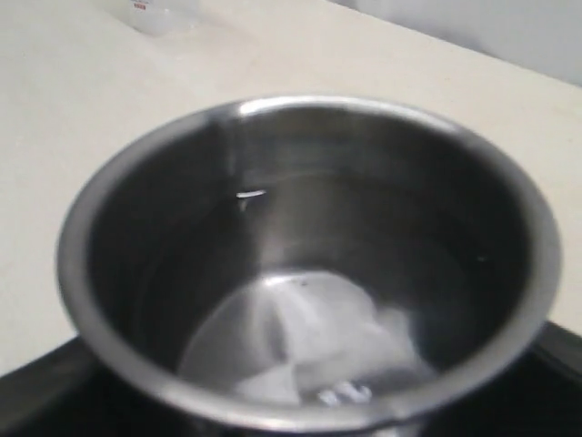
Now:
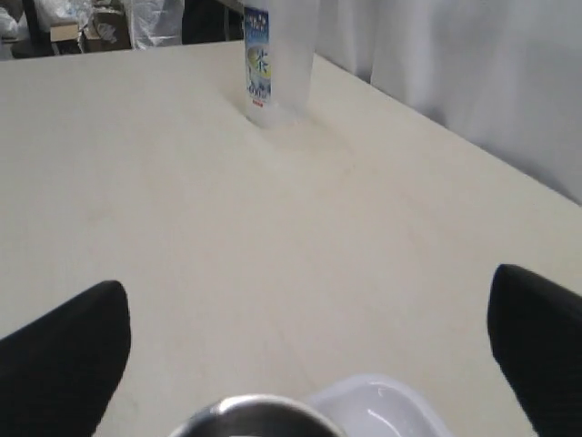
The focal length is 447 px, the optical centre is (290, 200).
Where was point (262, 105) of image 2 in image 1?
[145, 7]
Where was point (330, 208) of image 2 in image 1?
[236, 102]
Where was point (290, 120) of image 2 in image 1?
[184, 23]
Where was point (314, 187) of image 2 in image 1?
[216, 84]
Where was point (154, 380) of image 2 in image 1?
[33, 306]
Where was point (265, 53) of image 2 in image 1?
out of view
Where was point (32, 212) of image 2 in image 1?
out of view
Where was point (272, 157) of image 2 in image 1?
[166, 63]
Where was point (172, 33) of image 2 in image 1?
out of view
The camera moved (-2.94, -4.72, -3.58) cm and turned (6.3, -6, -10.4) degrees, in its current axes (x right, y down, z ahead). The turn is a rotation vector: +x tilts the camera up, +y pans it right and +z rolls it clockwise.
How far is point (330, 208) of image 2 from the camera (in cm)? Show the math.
Same point in image 1: (236, 102)
Lens distortion: small
With the camera's turn undone = (236, 102) rotated by (-6.3, 6, 10.4) degrees = (297, 149)
Parallax in y = 149 − 208 = -59 px
Pixels from centre = 149 − 200 = -51 px
Depth = (focal length × move down − pixels from centre × move ahead) ÷ parallax = (447 × (-4.72) − (-51) × (-3.58)) ÷ (-59) = (-2109.84 − 182.58) ÷ (-59) = -2292.42 ÷ (-59) = 38.9 cm
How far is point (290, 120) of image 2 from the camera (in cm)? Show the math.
Same point in image 1: (184, 23)
Lens distortion: small
With the camera's turn undone = (184, 23) rotated by (-6.3, 6, 10.4) degrees = (263, 69)
Parallax in y = 69 − 120 = -51 px
Pixels from centre = 69 − 200 = -131 px
Depth = (focal length × move down − pixels from centre × move ahead) ÷ parallax = (447 × (-4.72) − (-131) × (-3.58)) ÷ (-51) = (-2109.84 − 468.98) ÷ (-51) = -2578.82 ÷ (-51) = 50.6 cm
